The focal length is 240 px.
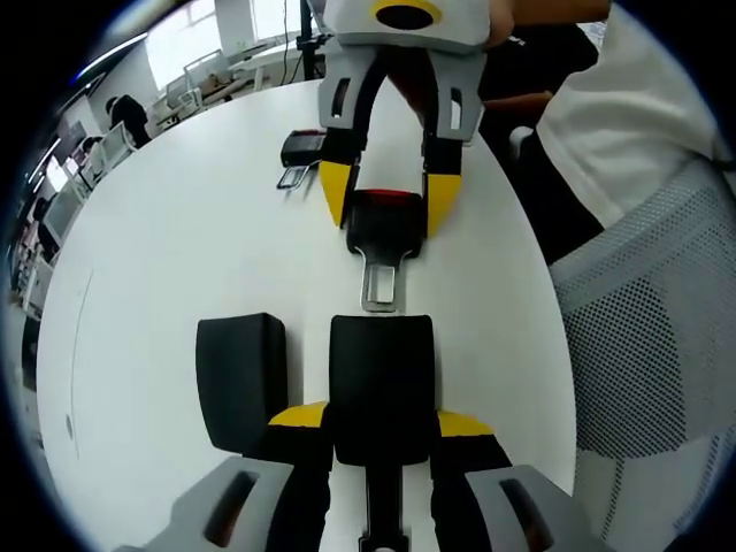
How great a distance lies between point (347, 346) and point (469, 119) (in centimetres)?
14.5

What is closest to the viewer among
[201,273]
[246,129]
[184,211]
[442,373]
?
[442,373]

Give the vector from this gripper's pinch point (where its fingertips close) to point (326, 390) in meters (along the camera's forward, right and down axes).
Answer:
(0.009, -0.032, -0.004)

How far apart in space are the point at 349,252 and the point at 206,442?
0.532 ft

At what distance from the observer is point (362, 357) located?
10.9 cm

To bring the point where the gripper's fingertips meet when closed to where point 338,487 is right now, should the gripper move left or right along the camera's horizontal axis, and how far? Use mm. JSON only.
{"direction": "left", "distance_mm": 25}

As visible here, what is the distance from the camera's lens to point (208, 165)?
0.686ft

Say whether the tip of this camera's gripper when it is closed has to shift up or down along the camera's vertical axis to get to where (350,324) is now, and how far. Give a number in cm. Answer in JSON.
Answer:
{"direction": "up", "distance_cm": 4.3}

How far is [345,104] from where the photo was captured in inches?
4.40

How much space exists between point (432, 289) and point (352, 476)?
0.122m

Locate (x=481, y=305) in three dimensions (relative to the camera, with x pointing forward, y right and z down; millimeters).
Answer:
(148, 67, 9)

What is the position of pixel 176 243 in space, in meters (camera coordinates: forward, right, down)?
(0.163, -0.184, -0.045)

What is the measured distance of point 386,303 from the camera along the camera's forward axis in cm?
14.3

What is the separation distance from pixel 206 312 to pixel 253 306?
4.0 cm

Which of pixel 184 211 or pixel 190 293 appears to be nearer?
pixel 190 293

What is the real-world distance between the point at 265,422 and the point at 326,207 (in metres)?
0.152

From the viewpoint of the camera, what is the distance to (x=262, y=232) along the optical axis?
166mm

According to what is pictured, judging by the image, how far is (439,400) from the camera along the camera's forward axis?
124mm

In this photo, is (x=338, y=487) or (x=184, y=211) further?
(x=184, y=211)

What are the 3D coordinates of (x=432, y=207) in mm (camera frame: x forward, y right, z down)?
(144, 35, -53)

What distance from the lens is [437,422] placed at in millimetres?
93

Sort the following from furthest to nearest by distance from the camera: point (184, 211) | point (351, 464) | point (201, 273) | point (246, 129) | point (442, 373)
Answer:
point (246, 129), point (184, 211), point (201, 273), point (442, 373), point (351, 464)

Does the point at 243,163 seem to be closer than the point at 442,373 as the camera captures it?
No

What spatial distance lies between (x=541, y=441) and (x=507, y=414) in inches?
1.46

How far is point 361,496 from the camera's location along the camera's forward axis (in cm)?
9.7

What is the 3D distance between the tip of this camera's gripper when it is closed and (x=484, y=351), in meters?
0.069

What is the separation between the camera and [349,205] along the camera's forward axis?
0.155 m
